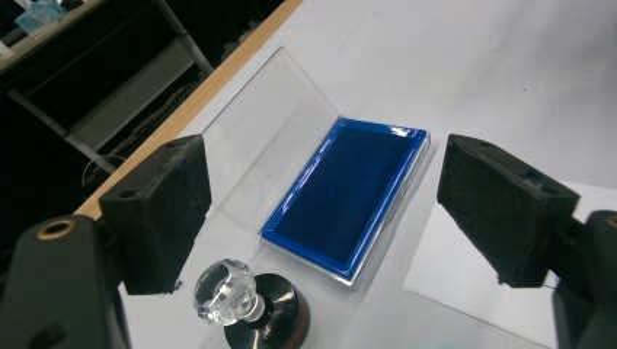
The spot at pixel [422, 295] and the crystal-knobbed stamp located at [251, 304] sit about 10.4 centimeters from each other.
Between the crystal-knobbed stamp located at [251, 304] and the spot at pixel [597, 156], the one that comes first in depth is the crystal-knobbed stamp located at [251, 304].
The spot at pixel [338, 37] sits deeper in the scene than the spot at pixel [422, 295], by 23.7 centimeters.
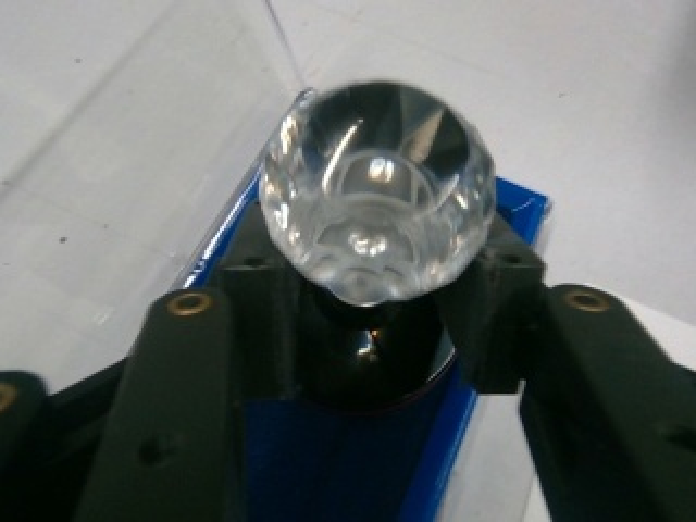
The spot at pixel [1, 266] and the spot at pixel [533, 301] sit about 15.0 centimeters from each other.
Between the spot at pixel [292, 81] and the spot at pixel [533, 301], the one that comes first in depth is the spot at pixel [533, 301].
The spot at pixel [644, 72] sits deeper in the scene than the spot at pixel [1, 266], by 4.7 centimeters.
